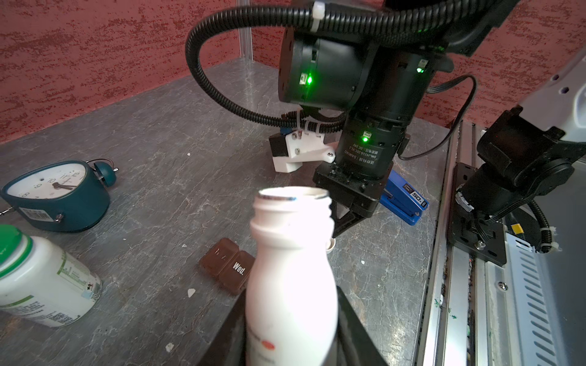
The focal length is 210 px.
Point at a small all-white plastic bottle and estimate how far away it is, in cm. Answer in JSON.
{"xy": [290, 278], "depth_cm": 6.4}
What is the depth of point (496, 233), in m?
0.31
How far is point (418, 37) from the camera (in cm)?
13.9
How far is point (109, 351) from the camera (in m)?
0.20
